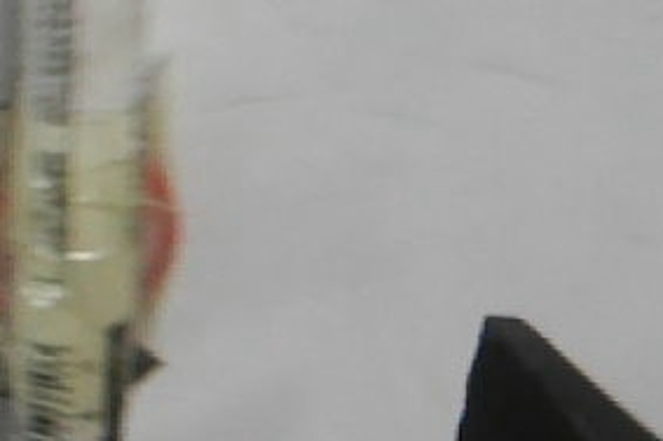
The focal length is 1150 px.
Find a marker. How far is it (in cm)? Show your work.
Position in the image: (78, 146)
Edges: (10, 164), (143, 168)
Span in the image = √((143 − 10)² + (168 − 164)²) = 133 px
Actual span ≈ 1.8 cm
Distance from the camera = focal length × actual span ÷ span in the image = 1150 × 1.8 ÷ 133 = 15.6 cm
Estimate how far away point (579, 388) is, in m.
0.099
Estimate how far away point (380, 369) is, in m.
0.202
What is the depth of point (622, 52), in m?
0.201
